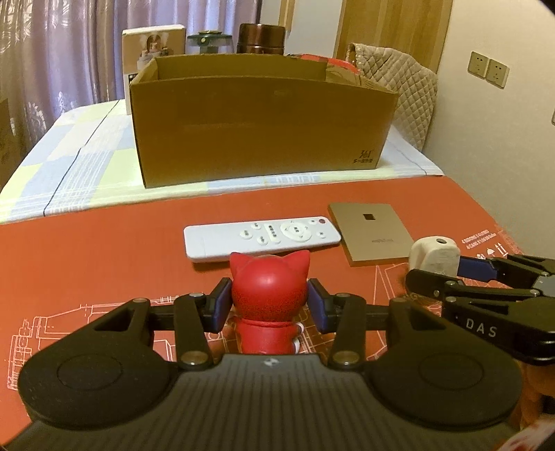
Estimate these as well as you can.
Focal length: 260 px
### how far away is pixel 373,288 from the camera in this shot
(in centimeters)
approx. 21.2 centimeters

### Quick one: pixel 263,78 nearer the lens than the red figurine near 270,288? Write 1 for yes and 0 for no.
0

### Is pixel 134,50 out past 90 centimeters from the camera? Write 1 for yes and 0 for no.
0

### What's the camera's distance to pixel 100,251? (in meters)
approx. 0.206 meters

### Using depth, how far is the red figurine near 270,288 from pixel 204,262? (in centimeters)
approx. 10.3 centimeters

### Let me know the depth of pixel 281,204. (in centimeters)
approx. 28.9 centimeters

